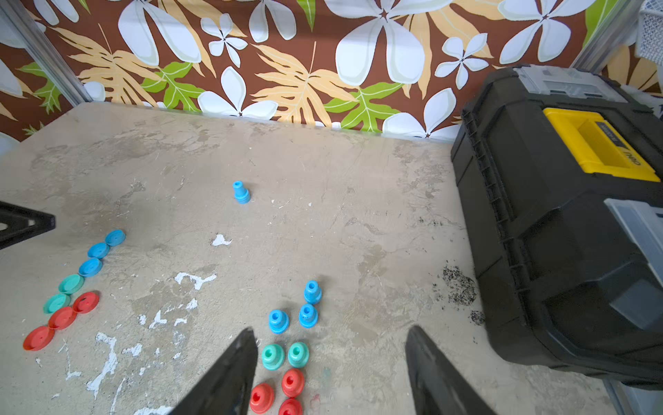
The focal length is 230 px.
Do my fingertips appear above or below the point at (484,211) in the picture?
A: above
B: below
B: below
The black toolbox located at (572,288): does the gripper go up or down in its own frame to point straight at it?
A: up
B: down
B: down
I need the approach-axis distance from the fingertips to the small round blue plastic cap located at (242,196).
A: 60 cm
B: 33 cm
B: 33 cm
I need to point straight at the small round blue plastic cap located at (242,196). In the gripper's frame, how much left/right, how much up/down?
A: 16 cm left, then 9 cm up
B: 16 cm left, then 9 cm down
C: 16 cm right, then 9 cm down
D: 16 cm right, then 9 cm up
B: 16 cm left, then 9 cm down
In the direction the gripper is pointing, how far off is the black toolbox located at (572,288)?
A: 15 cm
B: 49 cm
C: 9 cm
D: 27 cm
C: 9 cm
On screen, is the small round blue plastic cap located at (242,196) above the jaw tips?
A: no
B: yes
B: yes
